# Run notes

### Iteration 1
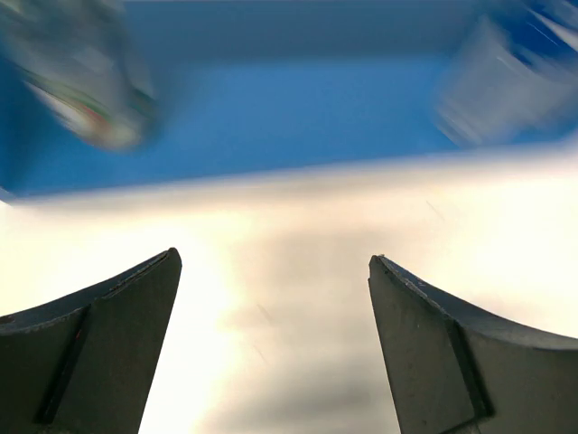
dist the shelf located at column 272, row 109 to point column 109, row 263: 18.2 cm
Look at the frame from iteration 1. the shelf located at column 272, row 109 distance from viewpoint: 31.1 cm

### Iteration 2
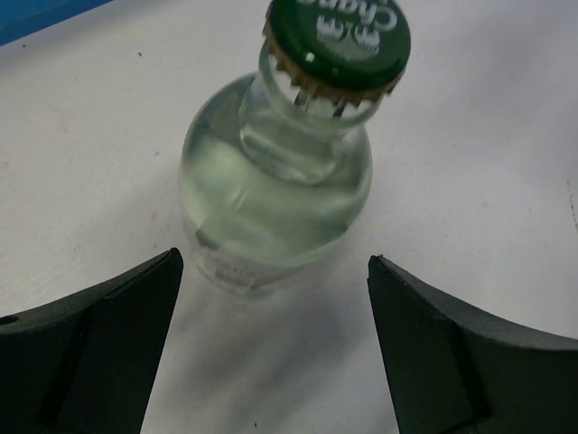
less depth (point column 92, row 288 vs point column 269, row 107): point column 269, row 107
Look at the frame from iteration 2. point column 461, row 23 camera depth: 32.8 cm
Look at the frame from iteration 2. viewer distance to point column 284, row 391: 19.6 cm
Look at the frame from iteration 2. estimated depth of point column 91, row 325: 8.4 cm
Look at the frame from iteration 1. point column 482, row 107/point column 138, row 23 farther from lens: point column 138, row 23
